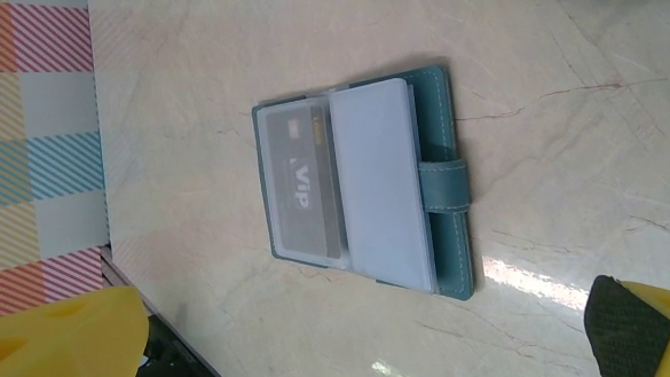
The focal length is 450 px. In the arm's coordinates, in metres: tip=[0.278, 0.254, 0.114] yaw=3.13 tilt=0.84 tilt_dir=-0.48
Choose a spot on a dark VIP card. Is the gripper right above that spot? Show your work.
Dark VIP card: at (304, 194)
Going straight down, the gripper lands at: (566, 207)
Gap right in the picture ≈ -0.146 m
Gap up in the picture ≈ -0.017 m, after correcting for the viewing angle (in raw pixels, the point is above the landing spot)
Picture right, in the arm's axes = (cos(yaw), sin(yaw)) = (cos(3.13), sin(3.13)) = (-1.000, 0.012)
Picture up, in the arm's axes = (-sin(yaw), cos(yaw)) = (-0.012, -1.000)
Move = gap right × picture right + gap up × picture up = -0.146 × (-1.000, 0.012) + (-0.017) × (-0.012, -1.000) = (0.146, 0.015) m
Target = tip + move = (0.278, 0.254) + (0.146, 0.015) = (0.424, 0.269) m
Distance to move = √(0.146² + 0.015²) = 0.147 m
Lined up (within 0.02 m)? 0.147 ≥ 0.02, so no
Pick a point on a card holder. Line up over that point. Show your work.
Card holder: at (367, 188)
Going straight down, the gripper lands at: (566, 207)
Gap right in the picture ≈ -0.091 m
Gap up in the picture ≈ -0.004 m
Picture right, in the arm's axes = (cos(yaw), sin(yaw)) = (cos(3.13), sin(3.13)) = (-1.000, 0.012)
Picture up, in the arm's axes = (-sin(yaw), cos(yaw)) = (-0.012, -1.000)
Move = gap right × picture right + gap up × picture up = -0.091 × (-1.000, 0.012) + (-0.004) × (-0.012, -1.000) = (0.091, 0.003) m
Target = tip + move = (0.278, 0.254) + (0.091, 0.003) = (0.369, 0.257) m
Distance to move = √(0.091² + 0.003²) = 0.091 m
Lined up before the move (within 0.02 m)? 0.091 ≥ 0.02, so no
